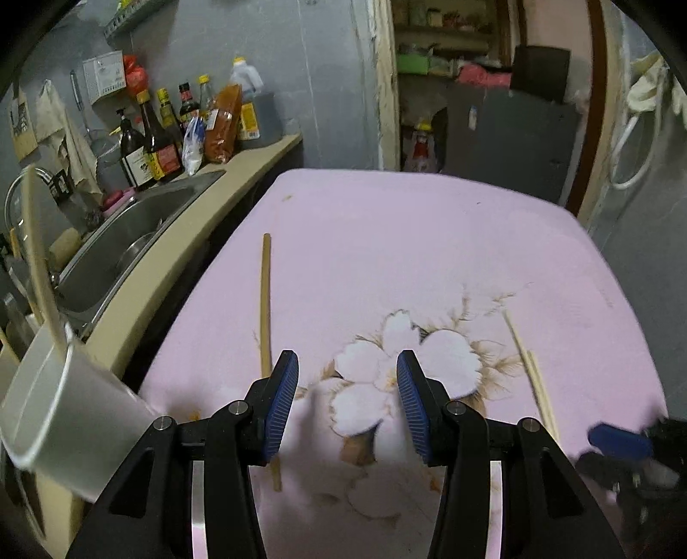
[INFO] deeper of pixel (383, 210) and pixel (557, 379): Pixel (383, 210)
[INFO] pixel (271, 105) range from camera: 504 mm
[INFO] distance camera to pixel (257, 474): 124 mm
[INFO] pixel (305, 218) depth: 288 mm
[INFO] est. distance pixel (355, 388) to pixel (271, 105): 640 mm
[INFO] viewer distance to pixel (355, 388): 159 mm
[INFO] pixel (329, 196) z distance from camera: 313 mm
